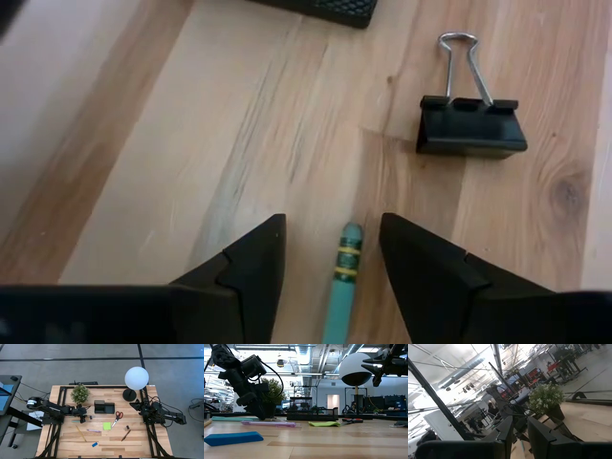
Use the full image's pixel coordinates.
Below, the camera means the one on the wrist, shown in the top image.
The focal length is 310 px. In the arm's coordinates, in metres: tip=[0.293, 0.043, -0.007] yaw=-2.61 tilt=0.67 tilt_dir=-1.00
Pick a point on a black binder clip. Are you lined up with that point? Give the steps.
Black binder clip: pixel (471, 124)
Going straight down, the gripper lands at: (336, 230)
Gap right in the image ~ 0.048 m
Gap up in the image ~ 0.034 m
Image right, in the arm's axes = (cos(yaw), sin(yaw)) = (cos(-2.61), sin(-2.61)) = (-0.862, -0.507)
Image up, in the arm's axes = (-sin(yaw), cos(yaw)) = (0.507, -0.862)
Move = gap right * image right + gap up * image up = 0.048 * (-0.862, -0.507) + 0.034 * (0.507, -0.862) = (-0.024, -0.054) m
Target = tip + move = (0.293, 0.043) + (-0.024, -0.054) = (0.269, -0.011) m
Distance to move = sqrt((-0.024)**2 + (-0.054)**2) = 0.059 m
Lined up (within 0.02 m)? 0.059 >= 0.02, so no
